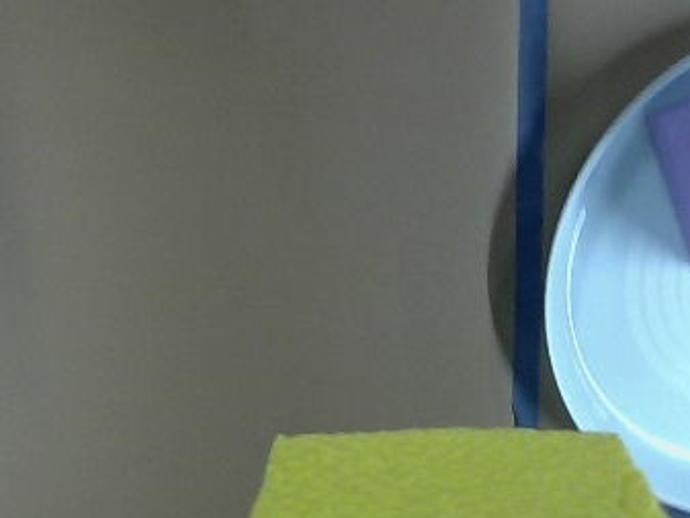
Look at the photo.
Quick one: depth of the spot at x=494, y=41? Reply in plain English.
The depth at the spot at x=494, y=41 is 316mm.
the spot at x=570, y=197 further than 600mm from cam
No
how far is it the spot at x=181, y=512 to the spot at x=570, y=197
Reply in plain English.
Measured in 3D, the distance from the spot at x=181, y=512 to the spot at x=570, y=197 is 183mm.
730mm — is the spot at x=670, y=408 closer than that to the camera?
Yes
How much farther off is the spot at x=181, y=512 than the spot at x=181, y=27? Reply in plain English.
Depth-wise, the spot at x=181, y=512 exceeds the spot at x=181, y=27 by 49mm.
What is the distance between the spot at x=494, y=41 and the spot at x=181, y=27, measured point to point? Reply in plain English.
The distance from the spot at x=494, y=41 to the spot at x=181, y=27 is 102mm.
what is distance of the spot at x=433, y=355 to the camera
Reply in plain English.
The distance between the lens and the spot at x=433, y=355 is 345mm.
